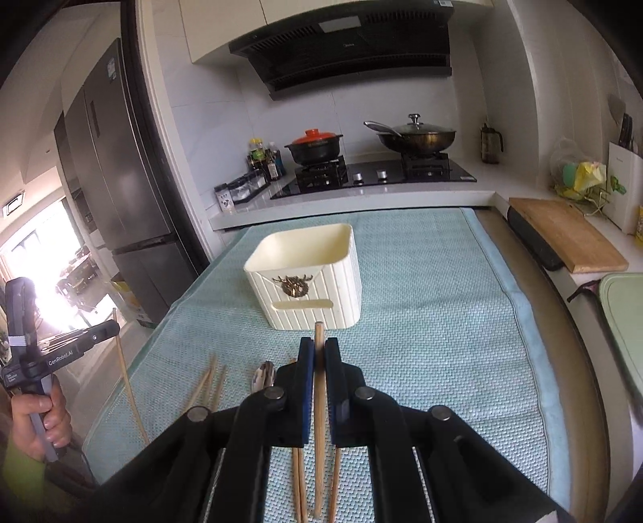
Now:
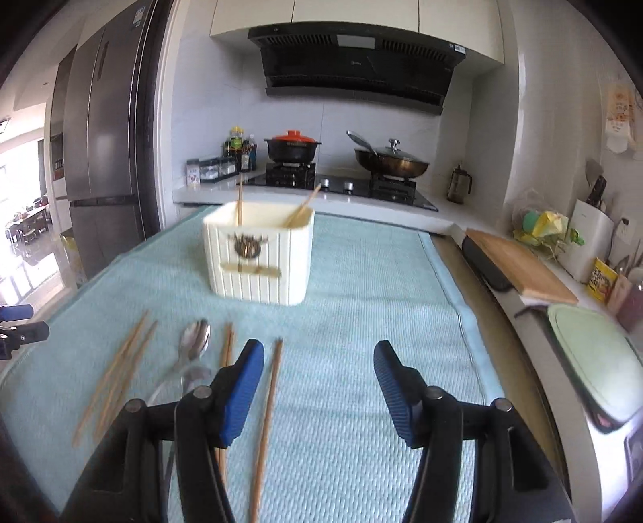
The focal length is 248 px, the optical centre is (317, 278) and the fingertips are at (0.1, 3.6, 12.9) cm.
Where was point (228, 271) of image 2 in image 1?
[281, 309]
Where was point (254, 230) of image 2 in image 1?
[297, 271]
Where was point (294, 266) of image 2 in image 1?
[343, 293]
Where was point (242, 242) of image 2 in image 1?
[288, 284]
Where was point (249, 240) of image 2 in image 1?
[294, 281]
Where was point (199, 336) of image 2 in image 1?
[268, 379]
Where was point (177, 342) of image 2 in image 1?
[248, 385]
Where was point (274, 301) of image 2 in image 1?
[332, 327]
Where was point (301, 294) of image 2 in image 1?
[356, 315]
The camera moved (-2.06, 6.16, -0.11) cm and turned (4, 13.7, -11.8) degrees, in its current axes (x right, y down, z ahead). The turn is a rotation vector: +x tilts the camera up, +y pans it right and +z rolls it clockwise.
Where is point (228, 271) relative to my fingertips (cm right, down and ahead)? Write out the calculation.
Match in image 1: (281, 309)
Lens distortion: small
Without the rotation = (281, 309) rotated by (-4, -13.7, 11.8) degrees = (209, 314)
Shift in y = 314 - 271 = 43 px
Pixels from centre = 314 - 278 = 36 px
Depth = (focal length * move down - pixels from centre * move ahead) / shift = (248 * 6.16 - 36 * (-0.11)) / 43 = (1527.68 - (-3.96)) / 43 = 1531.64 / 43 = 35.6 cm
Right of the camera: about -13.5 cm
Down from the camera: about -1.0 cm
From the fingertips = (right, down, depth) - fingertips = (-13.5, -1.0, 35.6) - (0.1, 3.6, 12.9) = (-13.6, -4.6, 22.7) cm
Would closing now pinch that exact spot? no
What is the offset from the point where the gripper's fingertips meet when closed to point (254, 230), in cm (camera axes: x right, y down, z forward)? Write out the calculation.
Match in image 1: (297, 271)
Lens distortion: small
Without the rotation = (297, 271) rotated by (-4, -13.7, 11.8) degrees = (236, 278)
Shift in y = 278 - 230 = 48 px
Pixels from centre = 278 - 278 = 0 px
Depth = (focal length * move down - pixels from centre * move ahead) / shift = (248 * 6.16 - 0 * (-0.11)) / 48 = (1527.68 - 0) / 48 = 1527.68 / 48 = 31.8 cm
Right of the camera: about -8.4 cm
Down from the camera: about -6.4 cm
From the fingertips = (right, down, depth) - fingertips = (-8.4, -6.4, 31.8) - (0.1, 3.6, 12.9) = (-8.5, -10.0, 18.9) cm
Would closing now pinch that exact spot? no
